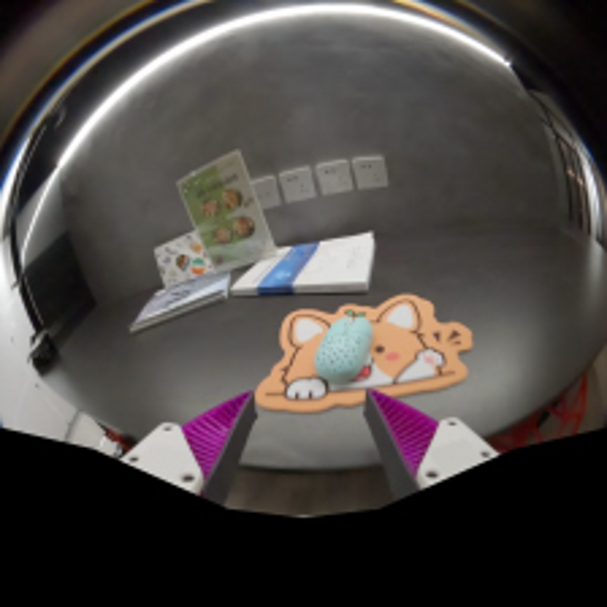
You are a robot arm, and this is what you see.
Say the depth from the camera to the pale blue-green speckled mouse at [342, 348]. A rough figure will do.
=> 26 cm.
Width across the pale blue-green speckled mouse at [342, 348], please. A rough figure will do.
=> 6 cm.
